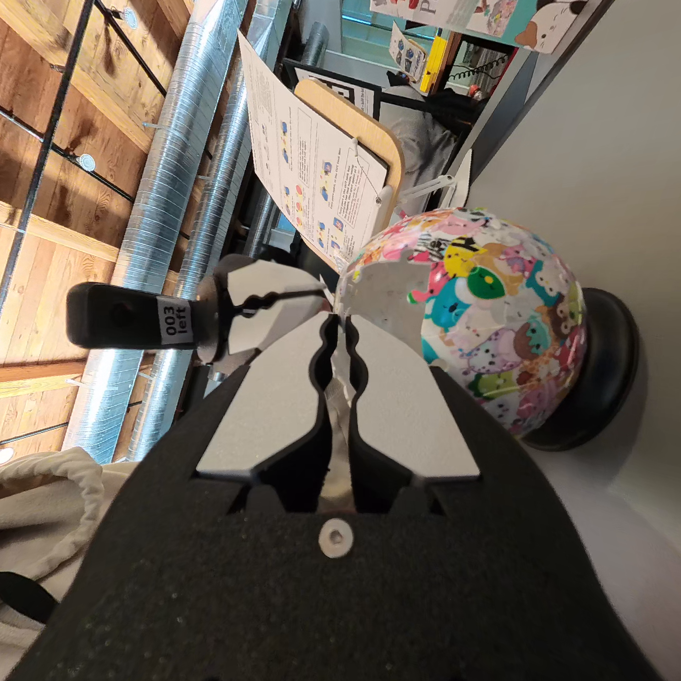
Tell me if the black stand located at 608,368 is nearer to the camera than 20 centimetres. yes
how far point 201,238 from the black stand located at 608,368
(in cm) 390.1 centimetres
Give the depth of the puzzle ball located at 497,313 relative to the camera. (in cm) 10.0 centimetres
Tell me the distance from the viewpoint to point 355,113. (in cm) 40.1 centimetres
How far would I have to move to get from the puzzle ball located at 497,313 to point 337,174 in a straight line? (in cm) 48.4 centimetres
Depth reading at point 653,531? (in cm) 9.5 centimetres
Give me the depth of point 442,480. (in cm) 6.2 centimetres
